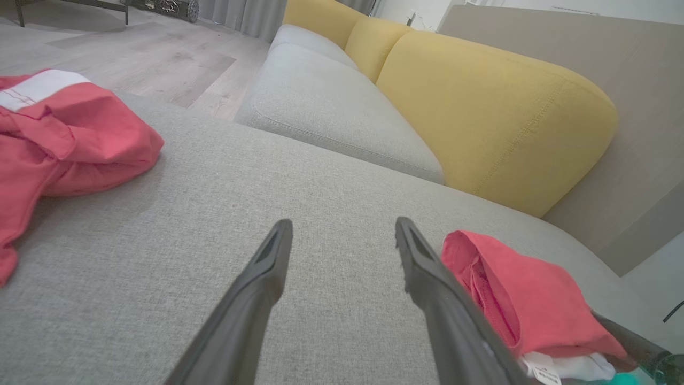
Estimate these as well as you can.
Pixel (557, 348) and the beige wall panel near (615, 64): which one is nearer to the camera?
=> pixel (557, 348)
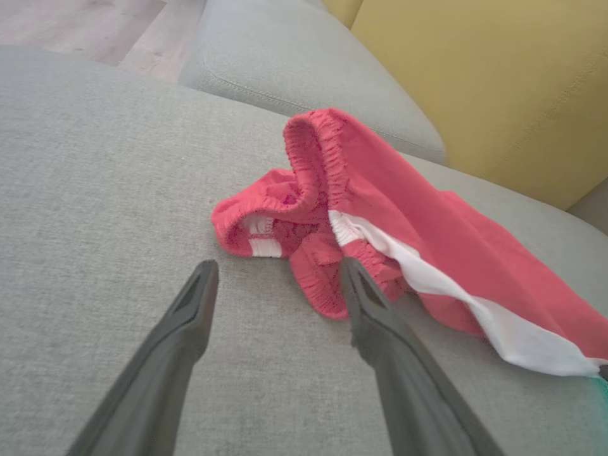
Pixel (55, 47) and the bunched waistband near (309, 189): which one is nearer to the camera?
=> the bunched waistband near (309, 189)
